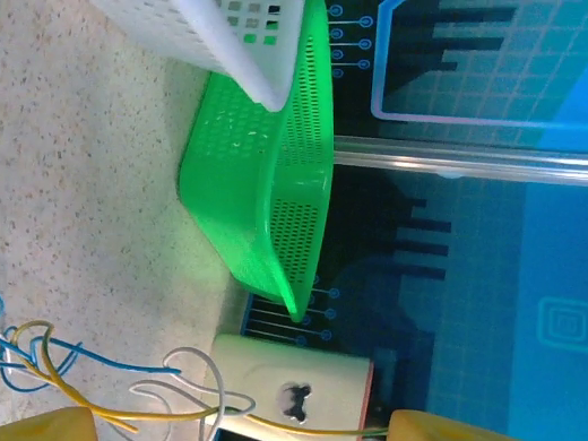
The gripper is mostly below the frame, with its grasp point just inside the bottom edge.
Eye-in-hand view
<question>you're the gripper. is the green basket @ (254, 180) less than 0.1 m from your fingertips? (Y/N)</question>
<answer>N</answer>
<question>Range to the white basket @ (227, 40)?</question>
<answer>Around 0.19 m</answer>
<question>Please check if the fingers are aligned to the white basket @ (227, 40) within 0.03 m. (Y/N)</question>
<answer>N</answer>
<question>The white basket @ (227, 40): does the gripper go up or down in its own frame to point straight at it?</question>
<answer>Up</answer>
